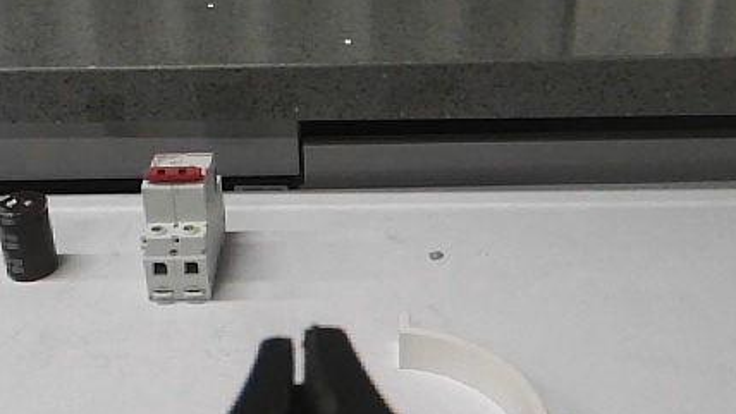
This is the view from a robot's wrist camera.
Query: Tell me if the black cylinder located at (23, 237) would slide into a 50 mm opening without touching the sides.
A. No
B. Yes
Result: B. Yes
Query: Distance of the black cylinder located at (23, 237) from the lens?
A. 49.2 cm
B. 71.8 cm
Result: A. 49.2 cm
